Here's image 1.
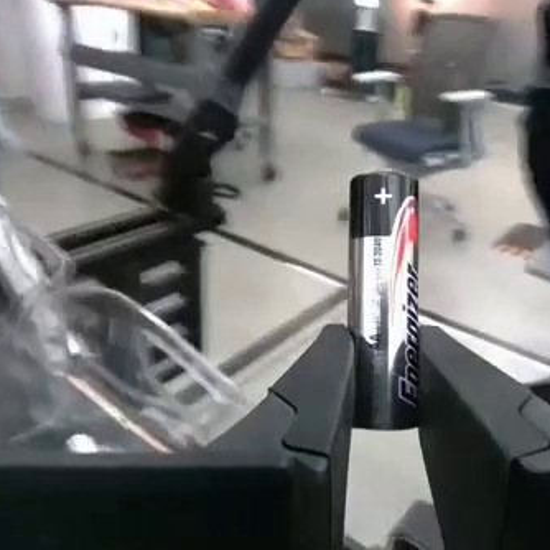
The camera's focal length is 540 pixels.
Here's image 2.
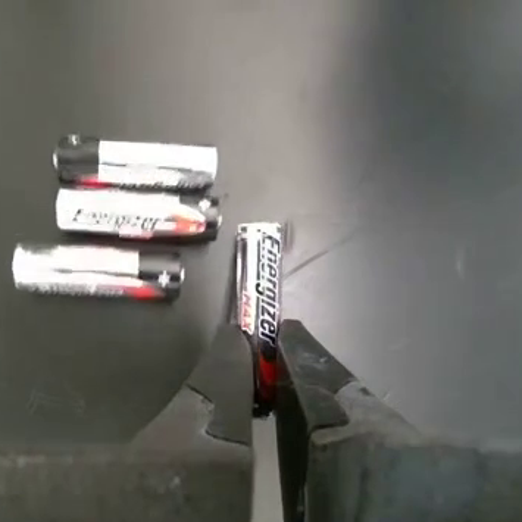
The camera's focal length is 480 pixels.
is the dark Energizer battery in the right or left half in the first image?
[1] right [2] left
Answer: [1] right
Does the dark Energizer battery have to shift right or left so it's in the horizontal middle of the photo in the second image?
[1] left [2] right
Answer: [2] right
